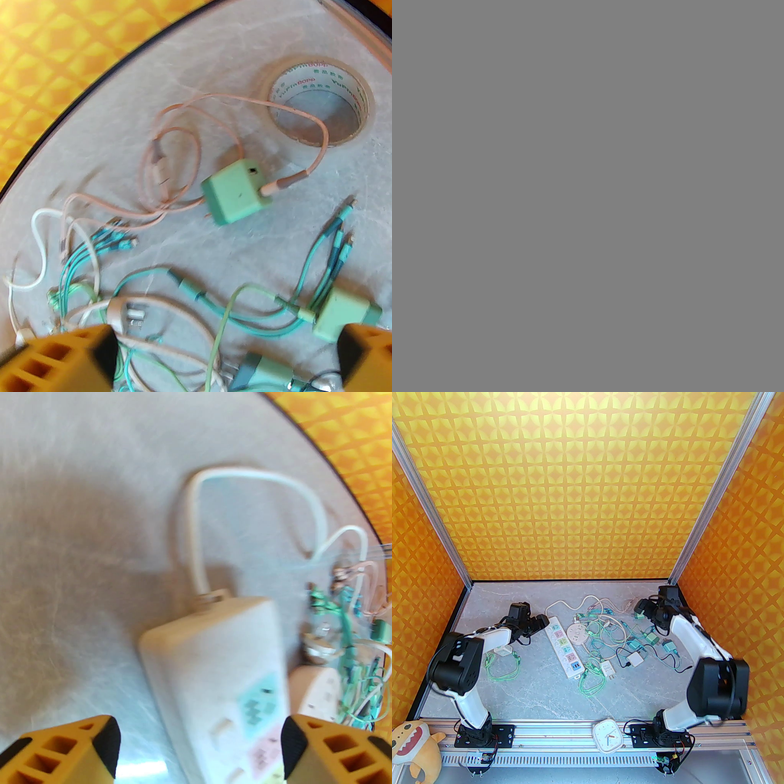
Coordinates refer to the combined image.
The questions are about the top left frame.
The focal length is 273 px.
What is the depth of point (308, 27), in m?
0.242
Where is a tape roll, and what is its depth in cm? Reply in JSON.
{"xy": [324, 100], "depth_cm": 22.4}
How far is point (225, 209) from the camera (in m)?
0.207
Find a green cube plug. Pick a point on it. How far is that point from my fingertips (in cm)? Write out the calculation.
Where the fingertips would meet: pixel (224, 332), depth ~ 9.0 cm
Green cube plug: pixel (237, 192), depth ~ 20.1 cm
Ahead = object depth - fingertip depth = 20.1 - 9.0 = 11.1 cm
Right of the fingertips ~ 1.1 cm
Down from the fingertips ~ -5.3 cm
Total distance = sqrt(ahead**2 + right**2 + down**2) = sqrt(11.1**2 + 1.1**2 + (-5.3)**2) = 12.3 cm
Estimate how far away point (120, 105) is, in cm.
30.8
